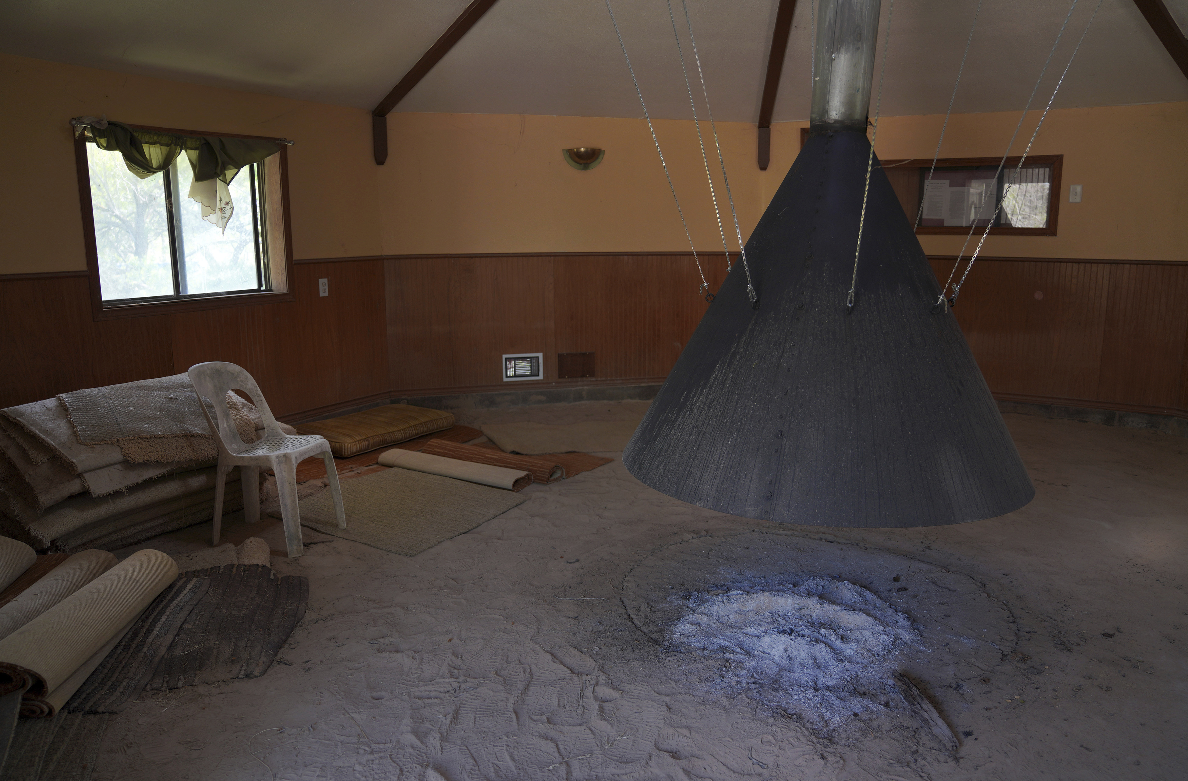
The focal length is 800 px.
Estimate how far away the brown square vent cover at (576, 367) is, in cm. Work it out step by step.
Endpoints: (557, 365), (594, 365)
Physical span ≈ 30.2 cm
Span in pixels = 594 - 557 = 37 px
Depth = focal length · physical span / span in pixels = 800 · 30.2 / 37 = 653.0 cm
